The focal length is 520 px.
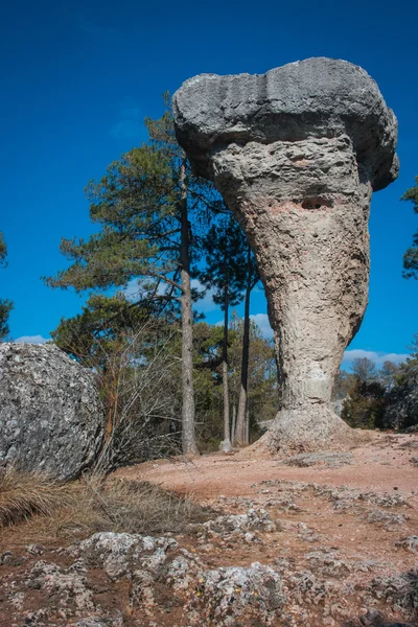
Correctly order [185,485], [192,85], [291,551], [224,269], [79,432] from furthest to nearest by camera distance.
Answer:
[224,269] > [192,85] > [185,485] > [79,432] > [291,551]

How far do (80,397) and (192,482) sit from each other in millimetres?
2700

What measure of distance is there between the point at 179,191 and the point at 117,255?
2.68m

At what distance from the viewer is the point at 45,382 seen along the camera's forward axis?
12.9 ft

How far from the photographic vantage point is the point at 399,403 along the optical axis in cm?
1405

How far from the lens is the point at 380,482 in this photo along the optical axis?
5594 mm

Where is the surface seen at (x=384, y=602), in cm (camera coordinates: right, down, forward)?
(88, 146, 262)

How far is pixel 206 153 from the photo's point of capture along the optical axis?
1073 centimetres

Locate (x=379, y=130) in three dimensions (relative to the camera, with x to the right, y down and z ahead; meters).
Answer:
(3.26, -3.50, 9.89)

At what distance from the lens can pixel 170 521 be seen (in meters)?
3.61

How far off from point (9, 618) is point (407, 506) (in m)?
3.33

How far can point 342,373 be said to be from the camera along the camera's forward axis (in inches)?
1682

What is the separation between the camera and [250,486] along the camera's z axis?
5773 millimetres

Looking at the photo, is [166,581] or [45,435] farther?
[45,435]

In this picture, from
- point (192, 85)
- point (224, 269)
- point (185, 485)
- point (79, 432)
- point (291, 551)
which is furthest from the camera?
point (224, 269)

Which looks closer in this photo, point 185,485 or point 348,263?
point 185,485

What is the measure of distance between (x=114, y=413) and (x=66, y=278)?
28.1 feet

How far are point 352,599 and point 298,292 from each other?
7358 mm

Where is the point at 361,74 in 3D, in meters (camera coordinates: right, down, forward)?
(2.70, -4.24, 9.22)

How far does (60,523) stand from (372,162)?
947cm

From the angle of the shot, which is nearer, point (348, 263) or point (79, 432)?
point (79, 432)

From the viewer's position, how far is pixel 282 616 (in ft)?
8.25

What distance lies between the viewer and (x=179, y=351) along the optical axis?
14438 millimetres
